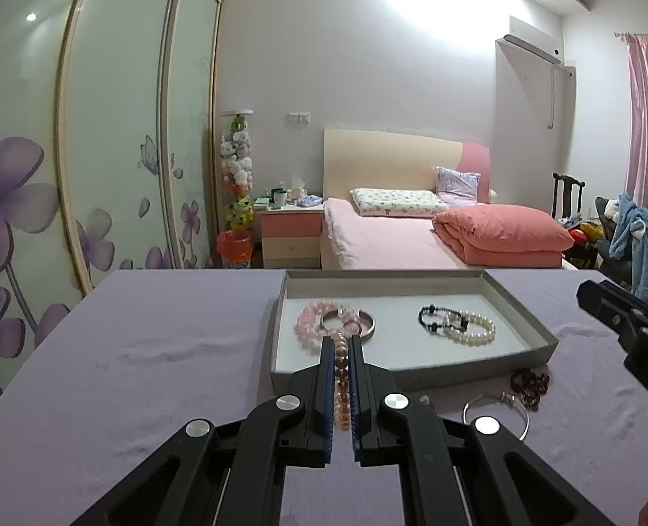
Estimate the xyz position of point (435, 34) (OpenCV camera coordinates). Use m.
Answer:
(0.902, -1.949, 1.770)

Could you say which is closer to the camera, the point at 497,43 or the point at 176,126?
the point at 176,126

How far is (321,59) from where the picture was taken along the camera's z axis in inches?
73.14

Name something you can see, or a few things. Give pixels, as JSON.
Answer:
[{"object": "pink pearl bracelet", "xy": [342, 381]}]

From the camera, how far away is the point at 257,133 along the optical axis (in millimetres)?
2060

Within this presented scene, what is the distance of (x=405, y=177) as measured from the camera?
220.5cm

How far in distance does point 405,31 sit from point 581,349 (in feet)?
8.288

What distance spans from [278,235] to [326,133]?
2.799 feet

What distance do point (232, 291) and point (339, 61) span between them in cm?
217.0

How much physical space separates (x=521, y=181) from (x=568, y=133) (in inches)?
36.06

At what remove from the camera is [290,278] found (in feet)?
1.373

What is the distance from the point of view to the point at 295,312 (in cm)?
37.4

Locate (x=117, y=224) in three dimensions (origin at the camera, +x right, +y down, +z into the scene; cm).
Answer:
(-82.6, -15.9, 95.0)

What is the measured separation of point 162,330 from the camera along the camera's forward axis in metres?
0.328

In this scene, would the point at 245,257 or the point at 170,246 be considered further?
the point at 245,257

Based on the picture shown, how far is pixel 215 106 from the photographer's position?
1.936 metres

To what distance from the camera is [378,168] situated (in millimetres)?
2170

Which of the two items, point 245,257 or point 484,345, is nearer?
point 484,345
